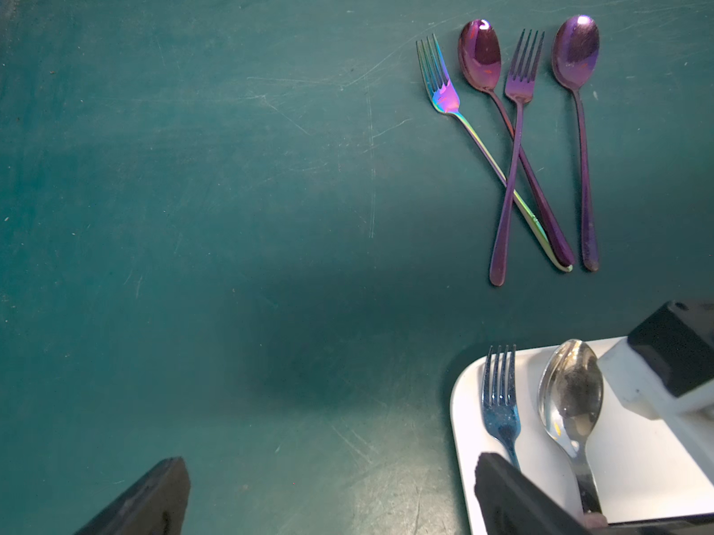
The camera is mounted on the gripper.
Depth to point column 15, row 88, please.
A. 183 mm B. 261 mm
B
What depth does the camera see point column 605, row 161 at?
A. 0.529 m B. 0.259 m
B
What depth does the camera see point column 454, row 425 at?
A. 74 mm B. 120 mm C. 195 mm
C
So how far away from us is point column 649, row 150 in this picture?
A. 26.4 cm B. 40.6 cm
A
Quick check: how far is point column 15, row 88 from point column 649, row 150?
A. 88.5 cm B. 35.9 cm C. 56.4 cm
C
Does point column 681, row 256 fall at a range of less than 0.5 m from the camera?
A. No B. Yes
B
